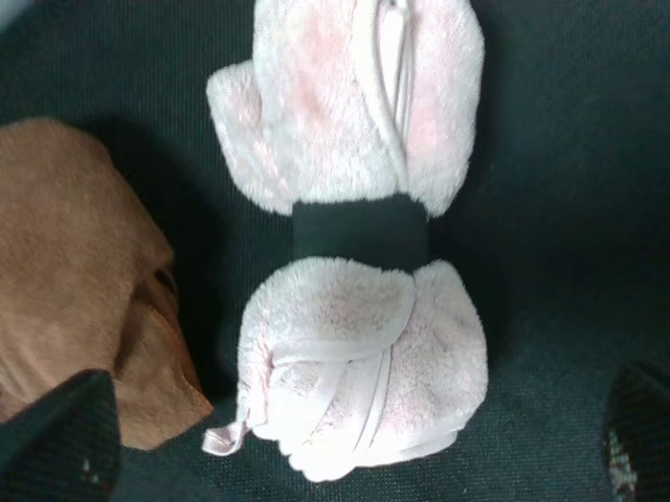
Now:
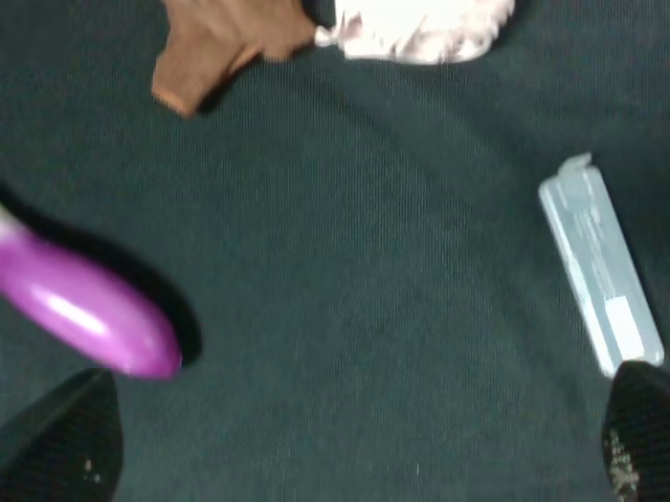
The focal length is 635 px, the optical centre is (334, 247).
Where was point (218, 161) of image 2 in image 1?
out of view
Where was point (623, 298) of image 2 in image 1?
out of view
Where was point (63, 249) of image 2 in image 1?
out of view
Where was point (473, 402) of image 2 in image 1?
out of view
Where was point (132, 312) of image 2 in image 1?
out of view
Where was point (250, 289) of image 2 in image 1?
out of view
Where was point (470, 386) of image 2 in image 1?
out of view
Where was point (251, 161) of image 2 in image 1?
out of view
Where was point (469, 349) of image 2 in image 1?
out of view
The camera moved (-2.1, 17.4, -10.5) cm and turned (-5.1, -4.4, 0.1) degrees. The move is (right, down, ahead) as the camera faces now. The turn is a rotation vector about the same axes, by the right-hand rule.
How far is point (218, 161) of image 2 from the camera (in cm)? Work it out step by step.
Match in image 1: out of view, so can't triangulate
Depth ≈ 40.2 cm
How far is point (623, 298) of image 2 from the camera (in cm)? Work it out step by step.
Match in image 1: out of view, so can't triangulate
Depth ≈ 38.4 cm
